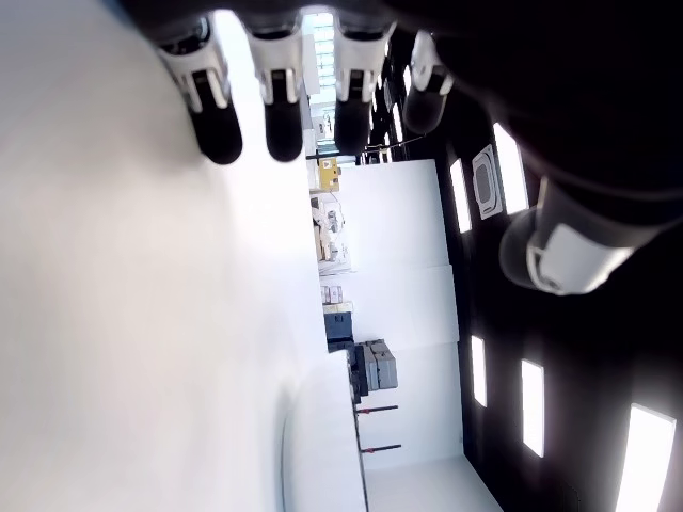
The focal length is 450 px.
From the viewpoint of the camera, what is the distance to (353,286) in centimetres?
384.4

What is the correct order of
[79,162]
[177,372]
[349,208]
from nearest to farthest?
[79,162] < [177,372] < [349,208]

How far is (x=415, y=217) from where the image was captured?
3798 millimetres

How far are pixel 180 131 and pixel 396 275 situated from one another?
3797mm

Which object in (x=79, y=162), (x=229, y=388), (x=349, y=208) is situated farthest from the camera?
(x=349, y=208)

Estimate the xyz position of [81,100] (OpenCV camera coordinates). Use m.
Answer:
(-0.044, -0.027, 0.062)

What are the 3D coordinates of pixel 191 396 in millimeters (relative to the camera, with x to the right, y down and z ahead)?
(-38, 35, 106)

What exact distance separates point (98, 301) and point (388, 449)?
166.91 inches

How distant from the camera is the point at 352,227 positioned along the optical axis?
3.793m

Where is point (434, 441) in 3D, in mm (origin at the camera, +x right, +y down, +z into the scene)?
(900, 1722, 3866)

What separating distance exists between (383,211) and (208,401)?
3717mm

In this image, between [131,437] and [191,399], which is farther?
[191,399]

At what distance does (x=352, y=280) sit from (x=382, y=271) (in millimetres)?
266

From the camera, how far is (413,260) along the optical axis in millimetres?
3842

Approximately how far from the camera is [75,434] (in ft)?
0.176

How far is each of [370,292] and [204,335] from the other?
147.71 inches

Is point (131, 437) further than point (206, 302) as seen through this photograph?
No

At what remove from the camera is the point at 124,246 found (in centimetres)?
7.9

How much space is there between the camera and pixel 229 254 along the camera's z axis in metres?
0.156

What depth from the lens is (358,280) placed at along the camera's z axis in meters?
3.843

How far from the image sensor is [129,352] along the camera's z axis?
0.076 metres

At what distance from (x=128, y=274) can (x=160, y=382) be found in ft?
0.084
